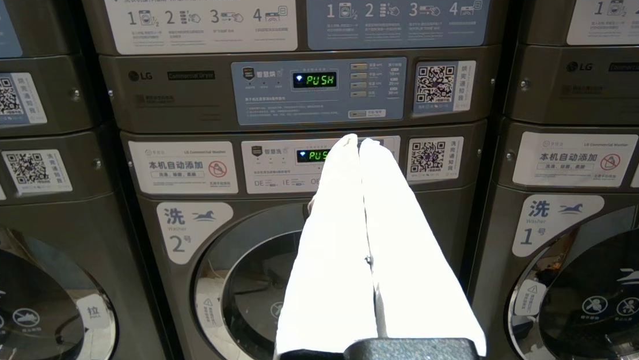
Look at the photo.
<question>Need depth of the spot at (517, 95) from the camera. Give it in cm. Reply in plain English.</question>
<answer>In this image, the depth of the spot at (517, 95) is roughly 65.6 centimeters.</answer>
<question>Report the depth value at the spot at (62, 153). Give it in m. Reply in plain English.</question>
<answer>The z-distance from the camera to the spot at (62, 153) is 0.685 meters.</answer>
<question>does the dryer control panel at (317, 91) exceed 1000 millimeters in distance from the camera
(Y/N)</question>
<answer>N</answer>
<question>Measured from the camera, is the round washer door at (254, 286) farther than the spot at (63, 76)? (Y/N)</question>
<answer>Y</answer>
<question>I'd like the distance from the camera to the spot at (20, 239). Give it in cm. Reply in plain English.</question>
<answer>In this image, the depth of the spot at (20, 239) is roughly 77.0 centimeters.</answer>
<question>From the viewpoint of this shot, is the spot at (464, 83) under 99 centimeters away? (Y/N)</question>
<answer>Y</answer>
